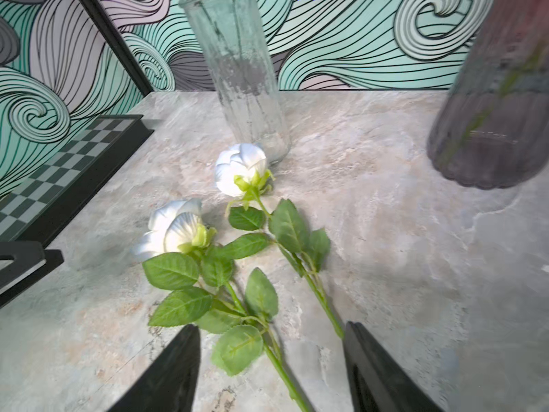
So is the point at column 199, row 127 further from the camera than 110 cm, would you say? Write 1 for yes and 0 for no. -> 0
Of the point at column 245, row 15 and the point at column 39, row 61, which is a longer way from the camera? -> the point at column 39, row 61
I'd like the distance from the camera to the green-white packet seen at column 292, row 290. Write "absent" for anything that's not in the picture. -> absent
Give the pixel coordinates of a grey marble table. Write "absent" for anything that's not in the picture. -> column 397, row 221
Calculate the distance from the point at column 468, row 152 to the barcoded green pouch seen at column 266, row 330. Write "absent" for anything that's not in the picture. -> absent
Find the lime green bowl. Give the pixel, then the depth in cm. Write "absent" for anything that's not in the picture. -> absent
